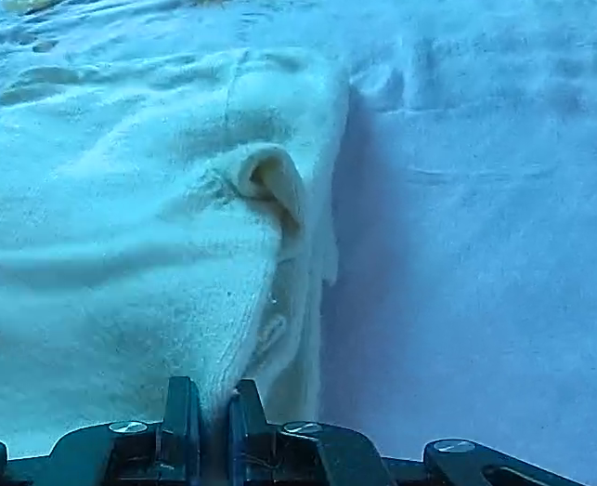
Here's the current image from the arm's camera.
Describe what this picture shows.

A dark two-jawed gripper is at the edge of a pale, folded piece of fabric lying on a bluish cloth surface.

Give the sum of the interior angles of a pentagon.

The interior angles of a pentagon add up to 540 degrees.

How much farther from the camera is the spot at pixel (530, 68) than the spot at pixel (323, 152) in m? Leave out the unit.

0.110

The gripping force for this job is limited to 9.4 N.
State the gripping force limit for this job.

The gripping force limit is 9.4 N.

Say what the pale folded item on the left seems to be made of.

Soft knitted fabric

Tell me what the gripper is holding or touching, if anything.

The gripper has the edge of the pale folded fabric between its jaws.

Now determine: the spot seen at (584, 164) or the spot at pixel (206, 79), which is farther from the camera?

spot at pixel (206, 79)

